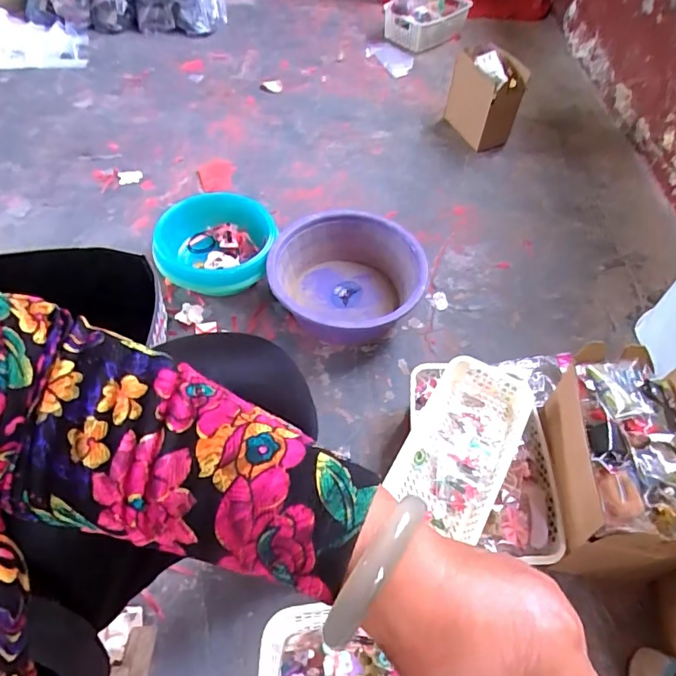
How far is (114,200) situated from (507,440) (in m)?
1.097

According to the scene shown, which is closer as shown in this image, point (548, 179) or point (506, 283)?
point (506, 283)

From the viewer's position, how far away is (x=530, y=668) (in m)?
0.182

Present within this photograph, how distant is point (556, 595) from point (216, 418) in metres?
0.169

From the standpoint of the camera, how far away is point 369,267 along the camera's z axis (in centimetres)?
102.4

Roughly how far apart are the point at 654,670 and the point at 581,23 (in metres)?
1.708

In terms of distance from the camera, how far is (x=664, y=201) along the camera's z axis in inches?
47.52

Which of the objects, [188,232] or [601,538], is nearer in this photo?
[601,538]

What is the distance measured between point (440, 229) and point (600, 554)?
0.716 meters

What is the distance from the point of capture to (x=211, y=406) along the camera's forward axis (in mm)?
248

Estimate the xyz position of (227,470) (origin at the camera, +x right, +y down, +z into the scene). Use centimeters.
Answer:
(-5.1, 6.1, 22.4)

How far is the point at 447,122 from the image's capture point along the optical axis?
4.174ft

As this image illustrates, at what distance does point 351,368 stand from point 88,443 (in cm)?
68.2

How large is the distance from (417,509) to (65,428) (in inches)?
6.89

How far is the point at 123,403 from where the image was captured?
0.804 ft

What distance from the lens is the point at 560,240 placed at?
3.625 ft

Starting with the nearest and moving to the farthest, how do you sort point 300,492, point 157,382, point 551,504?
point 300,492
point 157,382
point 551,504

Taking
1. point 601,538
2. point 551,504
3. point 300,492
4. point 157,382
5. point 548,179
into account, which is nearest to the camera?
point 300,492

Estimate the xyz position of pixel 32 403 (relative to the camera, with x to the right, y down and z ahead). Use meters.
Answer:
(-0.149, 0.032, 0.238)

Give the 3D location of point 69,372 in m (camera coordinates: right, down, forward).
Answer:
(-0.137, 0.017, 0.248)

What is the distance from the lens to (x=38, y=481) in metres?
0.242

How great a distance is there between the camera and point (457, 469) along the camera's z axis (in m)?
0.658
